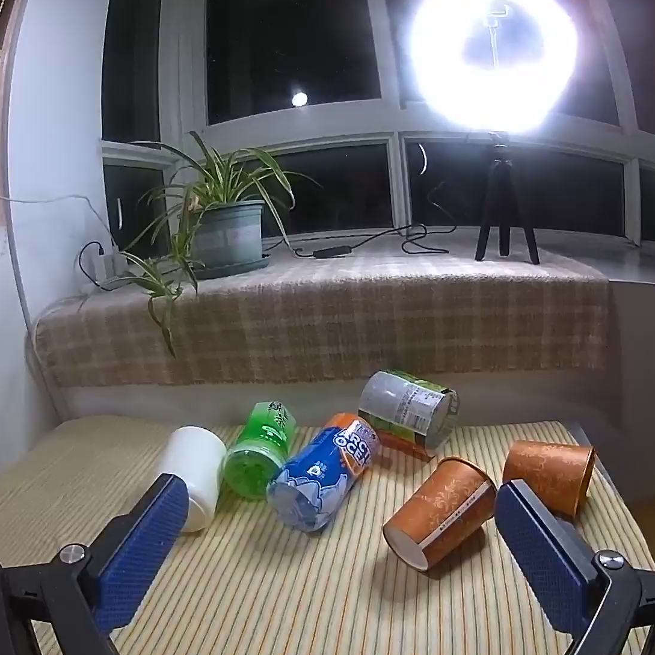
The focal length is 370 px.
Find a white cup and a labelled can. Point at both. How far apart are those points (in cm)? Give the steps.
White cup: pixel (193, 454), depth ≈ 34.7 cm
Labelled can: pixel (310, 486), depth ≈ 31.1 cm
Offset across the image ≈ 12.4 cm
Depth offset = 34.7 - 31.1 = 3.6 cm
Distance = √(offset across the image² + depth offset²) = √(12.4² + 3.6²) = 12.9 cm
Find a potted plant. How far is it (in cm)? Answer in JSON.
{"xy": [216, 210], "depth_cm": 52.7}
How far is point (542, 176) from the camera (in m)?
1.008
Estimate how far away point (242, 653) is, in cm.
21.0
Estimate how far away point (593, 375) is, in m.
0.451
